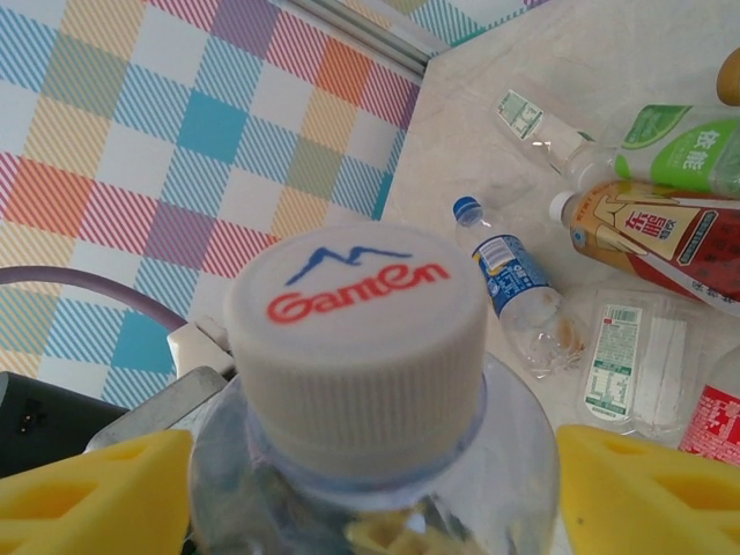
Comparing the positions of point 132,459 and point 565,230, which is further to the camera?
point 565,230

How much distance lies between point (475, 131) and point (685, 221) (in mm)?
364

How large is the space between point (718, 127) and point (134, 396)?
0.755m

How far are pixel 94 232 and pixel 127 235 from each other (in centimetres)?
4.3

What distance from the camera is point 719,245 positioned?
0.858 ft

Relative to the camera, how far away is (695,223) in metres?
0.276

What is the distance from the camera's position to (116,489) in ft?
0.224

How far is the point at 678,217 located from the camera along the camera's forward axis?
0.286 m

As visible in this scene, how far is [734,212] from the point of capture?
10.28 inches

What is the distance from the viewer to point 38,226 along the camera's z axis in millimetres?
607

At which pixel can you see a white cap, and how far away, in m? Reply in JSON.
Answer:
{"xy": [355, 334], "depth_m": 0.057}

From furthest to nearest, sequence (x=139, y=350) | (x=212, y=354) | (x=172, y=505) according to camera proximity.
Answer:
1. (x=139, y=350)
2. (x=212, y=354)
3. (x=172, y=505)

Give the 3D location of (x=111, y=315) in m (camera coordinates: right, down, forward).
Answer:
(-0.370, 0.053, 0.660)

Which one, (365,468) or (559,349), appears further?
(559,349)

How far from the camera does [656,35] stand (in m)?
0.408

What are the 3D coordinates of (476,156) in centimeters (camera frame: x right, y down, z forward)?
(14.6, -15.9, 58.8)

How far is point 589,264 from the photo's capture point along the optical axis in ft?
1.338

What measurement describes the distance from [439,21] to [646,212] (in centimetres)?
52.4
